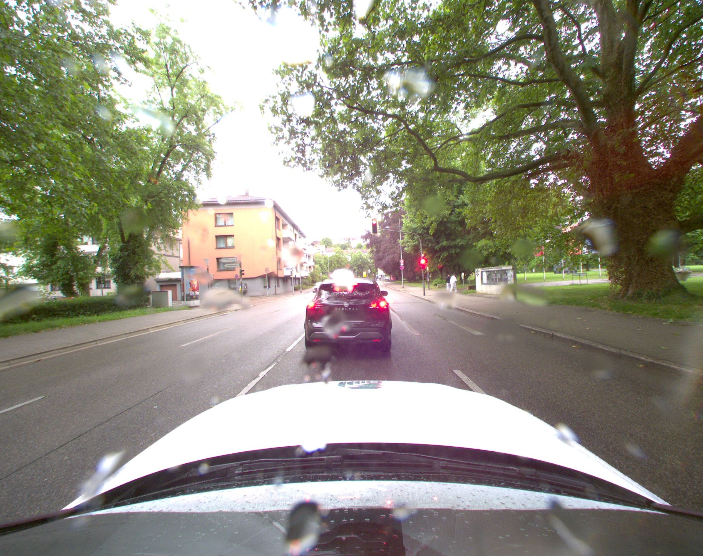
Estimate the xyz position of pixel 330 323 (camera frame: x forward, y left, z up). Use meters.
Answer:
(5.27, 0.42, -0.87)

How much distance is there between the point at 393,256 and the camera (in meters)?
50.3

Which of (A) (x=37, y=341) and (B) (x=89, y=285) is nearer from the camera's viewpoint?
(A) (x=37, y=341)

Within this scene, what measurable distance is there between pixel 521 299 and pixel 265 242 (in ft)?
95.2

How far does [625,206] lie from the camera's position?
29.8 feet

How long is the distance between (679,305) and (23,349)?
59.4ft

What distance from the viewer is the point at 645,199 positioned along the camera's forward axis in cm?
899

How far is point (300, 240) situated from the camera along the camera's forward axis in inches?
2184

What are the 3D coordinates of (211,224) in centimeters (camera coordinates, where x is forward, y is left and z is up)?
(3399, 1753, 654)

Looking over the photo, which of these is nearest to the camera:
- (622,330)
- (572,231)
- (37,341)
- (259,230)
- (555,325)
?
(622,330)

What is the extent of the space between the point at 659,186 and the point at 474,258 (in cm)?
2305

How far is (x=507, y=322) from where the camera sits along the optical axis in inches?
351

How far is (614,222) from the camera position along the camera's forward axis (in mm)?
8628

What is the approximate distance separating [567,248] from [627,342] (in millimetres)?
17588

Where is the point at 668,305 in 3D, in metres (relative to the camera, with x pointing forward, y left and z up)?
(7.75, -9.30, -0.82)

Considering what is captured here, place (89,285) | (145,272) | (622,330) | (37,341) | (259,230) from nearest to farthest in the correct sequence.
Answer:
(622,330) → (37,341) → (145,272) → (89,285) → (259,230)

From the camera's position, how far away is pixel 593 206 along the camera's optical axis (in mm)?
8775

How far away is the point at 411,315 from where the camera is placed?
452 inches

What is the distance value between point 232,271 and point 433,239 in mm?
25268

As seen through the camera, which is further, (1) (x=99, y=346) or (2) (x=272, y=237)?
(2) (x=272, y=237)

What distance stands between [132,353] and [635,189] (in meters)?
15.7

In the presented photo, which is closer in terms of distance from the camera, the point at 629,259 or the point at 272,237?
the point at 629,259

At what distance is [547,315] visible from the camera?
28.8ft
